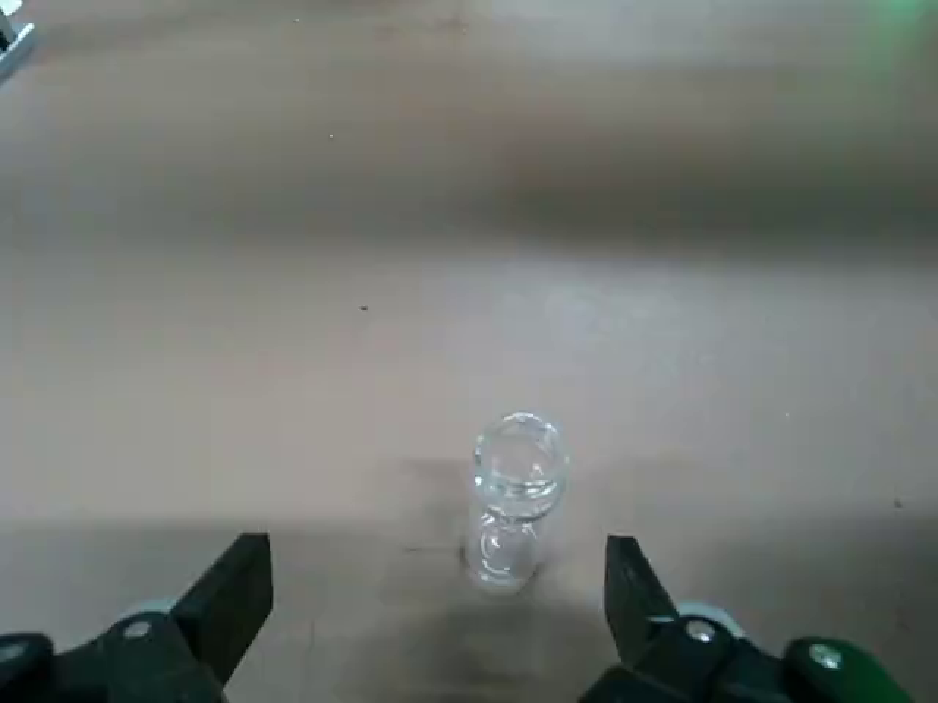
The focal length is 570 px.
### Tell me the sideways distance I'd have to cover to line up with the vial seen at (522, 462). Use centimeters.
2.3 centimeters to the right

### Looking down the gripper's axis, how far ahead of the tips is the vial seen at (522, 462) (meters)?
roughly 0.013 meters

